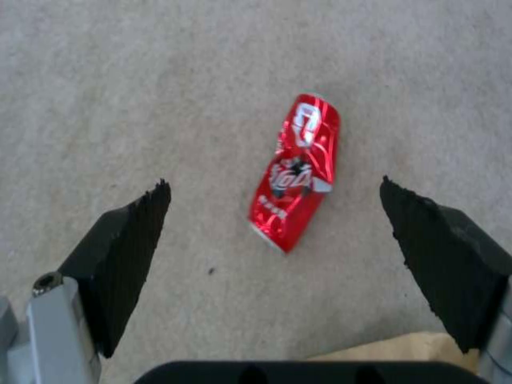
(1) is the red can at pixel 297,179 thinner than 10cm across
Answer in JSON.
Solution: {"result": true}
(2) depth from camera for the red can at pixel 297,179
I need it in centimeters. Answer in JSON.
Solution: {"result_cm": 27.2}
